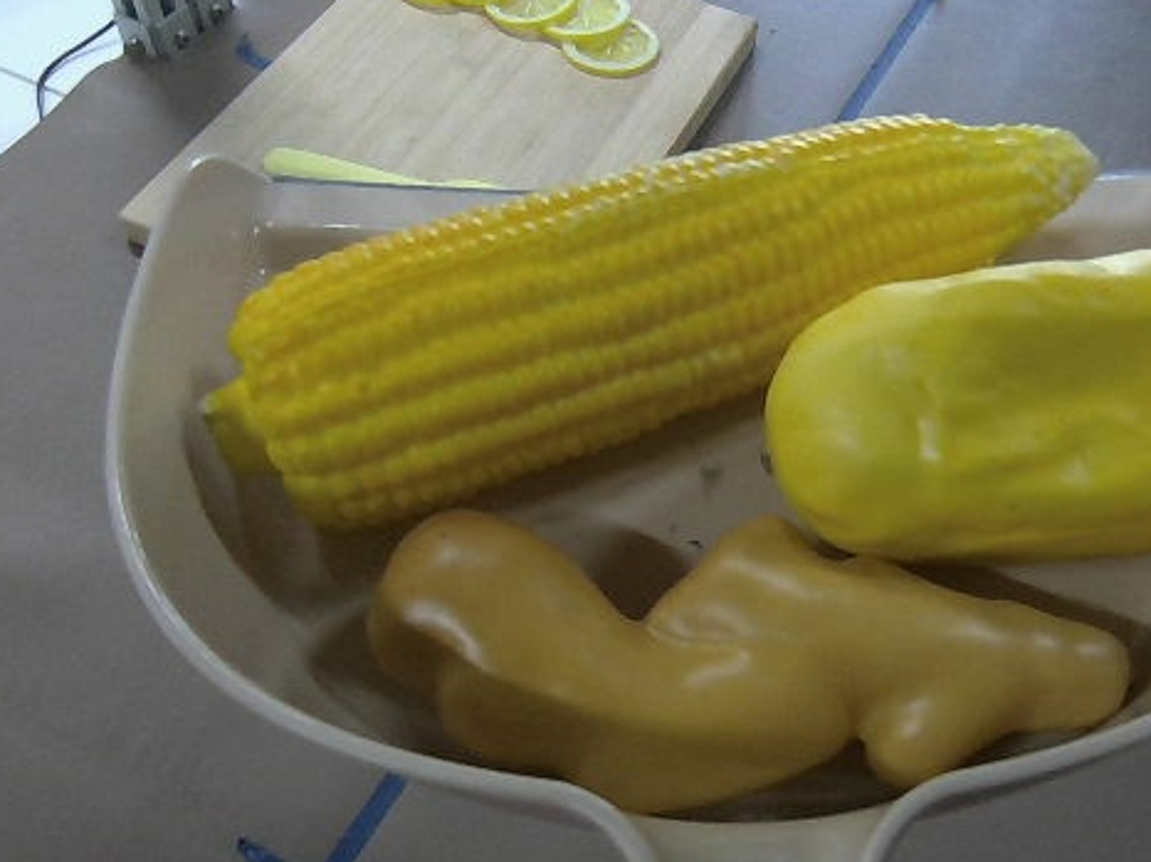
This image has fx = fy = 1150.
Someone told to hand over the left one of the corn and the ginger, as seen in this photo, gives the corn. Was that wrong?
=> no
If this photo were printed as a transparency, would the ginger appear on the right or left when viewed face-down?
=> left
